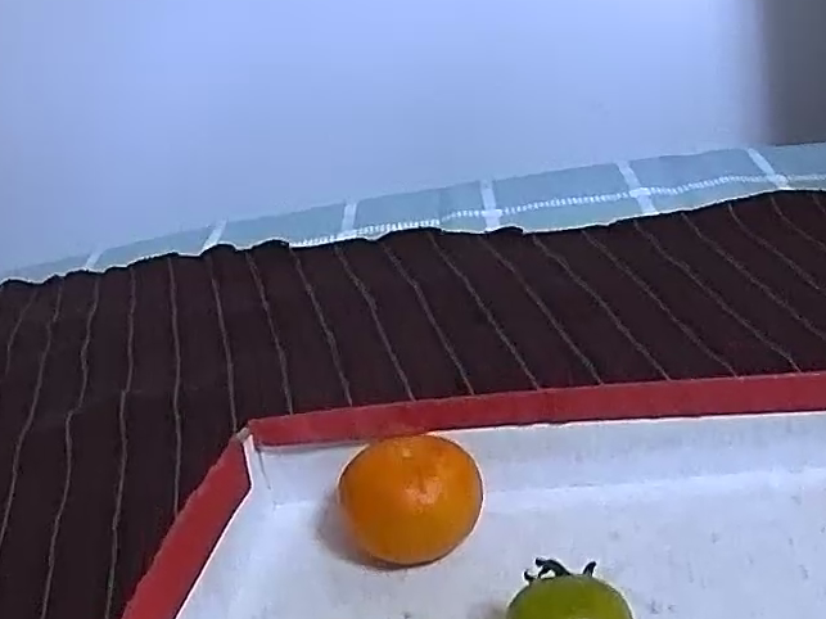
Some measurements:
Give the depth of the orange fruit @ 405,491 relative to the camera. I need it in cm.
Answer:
Approx. 28.6 centimeters
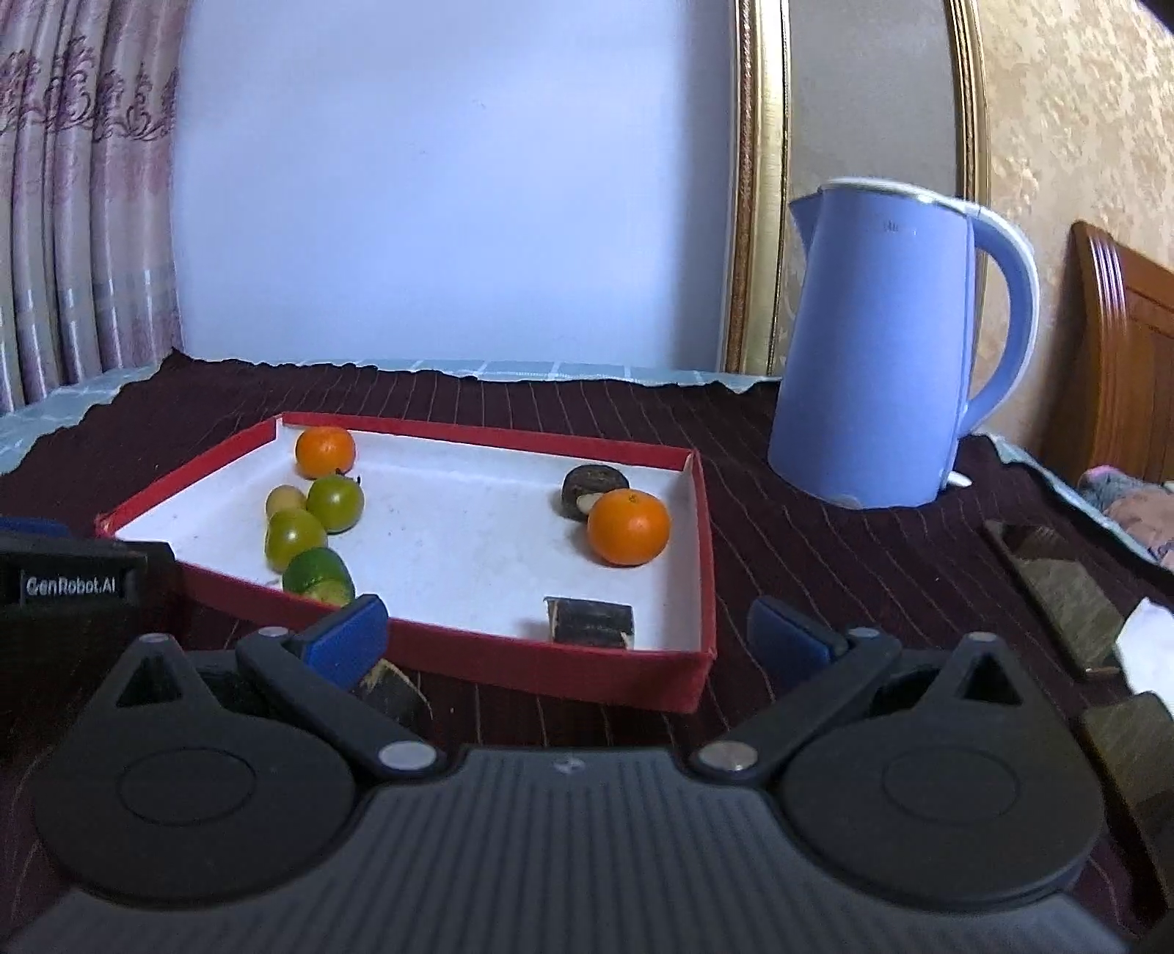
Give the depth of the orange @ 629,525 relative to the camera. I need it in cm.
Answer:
Approx. 26.4 centimeters
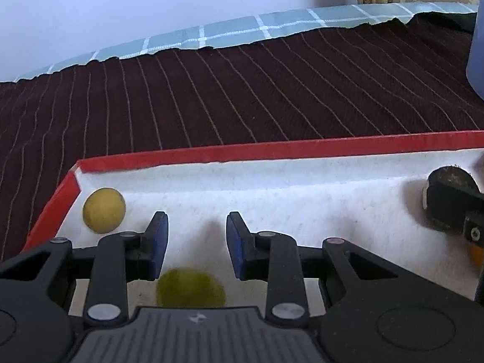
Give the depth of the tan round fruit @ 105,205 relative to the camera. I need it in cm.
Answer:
Approx. 19.3 centimeters
